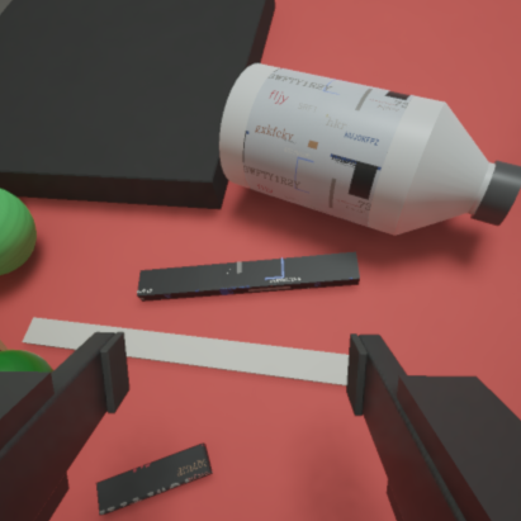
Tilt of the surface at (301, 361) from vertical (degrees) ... 90 deg
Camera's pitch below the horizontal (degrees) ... 58 deg
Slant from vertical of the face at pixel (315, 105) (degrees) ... 76 deg
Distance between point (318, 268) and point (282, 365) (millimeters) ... 58mm
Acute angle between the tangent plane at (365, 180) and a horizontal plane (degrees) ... 60 deg
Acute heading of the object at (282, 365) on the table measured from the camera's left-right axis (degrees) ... 9 deg
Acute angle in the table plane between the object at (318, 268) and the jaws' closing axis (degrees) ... 2 deg
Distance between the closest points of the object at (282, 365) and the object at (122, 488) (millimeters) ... 36mm
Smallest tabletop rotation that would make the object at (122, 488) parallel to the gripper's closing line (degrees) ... 19 deg
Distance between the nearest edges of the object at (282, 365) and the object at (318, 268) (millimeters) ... 18mm
